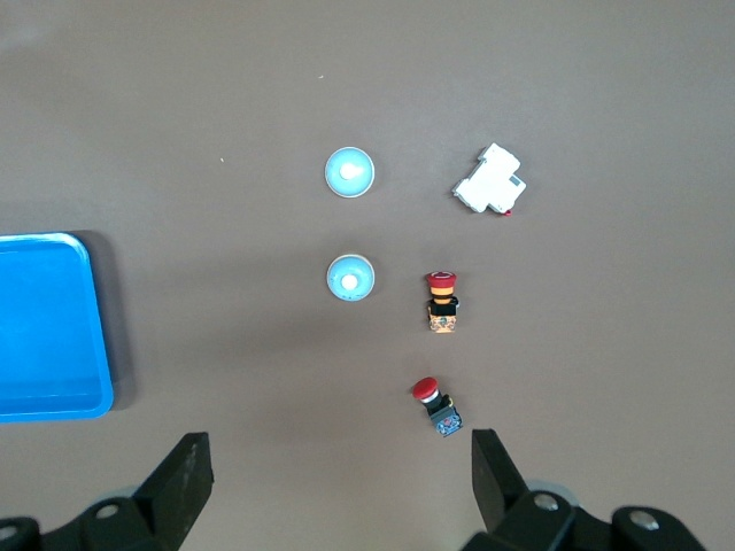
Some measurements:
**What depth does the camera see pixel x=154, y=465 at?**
66.9cm.

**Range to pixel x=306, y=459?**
66.0cm.

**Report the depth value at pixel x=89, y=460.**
67.1cm.

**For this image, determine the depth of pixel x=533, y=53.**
54.8cm.

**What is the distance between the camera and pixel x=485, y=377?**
62.8cm.

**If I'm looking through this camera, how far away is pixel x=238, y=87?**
56.6cm.

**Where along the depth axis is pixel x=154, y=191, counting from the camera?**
59.2cm.

